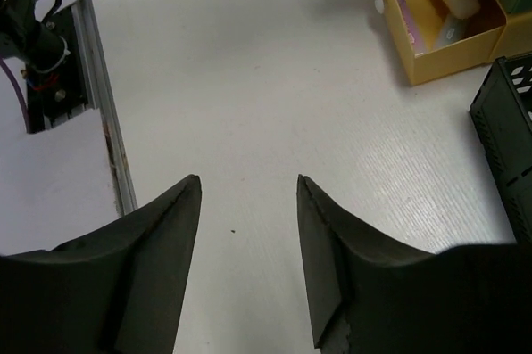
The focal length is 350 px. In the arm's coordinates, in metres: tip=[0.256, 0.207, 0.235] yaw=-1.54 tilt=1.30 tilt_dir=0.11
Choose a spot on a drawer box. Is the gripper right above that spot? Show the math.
Drawer box: at (496, 35)
Spot straight below the gripper: (317, 246)
Offset right in the image ≈ 0.178 m
Offset up in the image ≈ 0.169 m
Image right, in the arm's axes = (cos(yaw), sin(yaw)) = (cos(-1.54), sin(-1.54)) = (0.031, -1.000)
Image up, in the arm's axes = (-sin(yaw), cos(yaw)) = (1.000, 0.031)
Move = offset right * image right + offset up * image up = 0.178 * (0.031, -1.000) + 0.169 * (1.000, 0.031) = (0.175, -0.173) m
Target = tip + move = (0.256, 0.207) + (0.175, -0.173) = (0.431, 0.034) m
Distance to move = sqrt(0.175^2 + (-0.173)^2) = 0.246 m
Lined up (within 0.02 m)? 0.246 >= 0.02, so no
